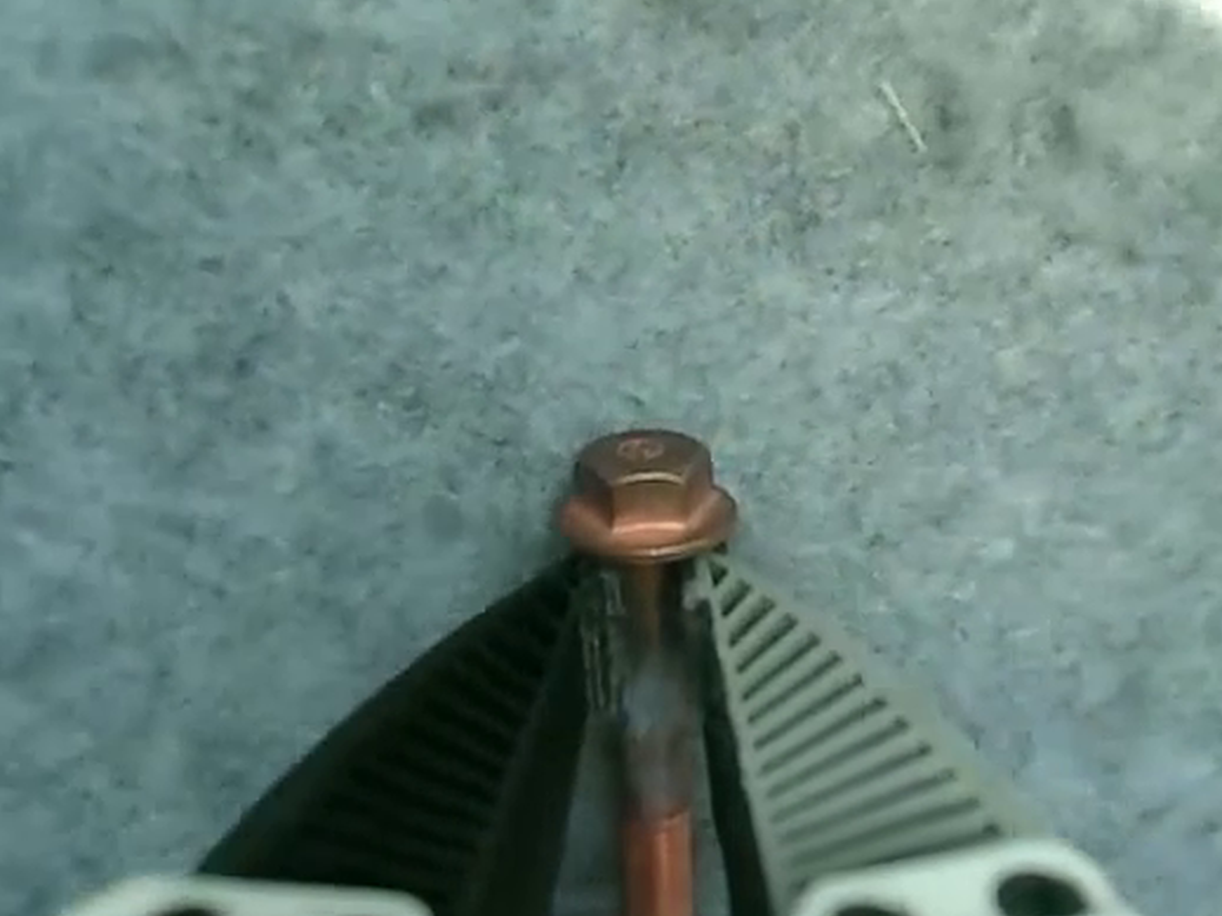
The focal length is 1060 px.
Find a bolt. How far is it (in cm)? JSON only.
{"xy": [646, 498], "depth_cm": 10.7}
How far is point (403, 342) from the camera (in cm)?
11.2
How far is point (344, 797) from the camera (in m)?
0.087
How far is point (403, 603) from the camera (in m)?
0.120
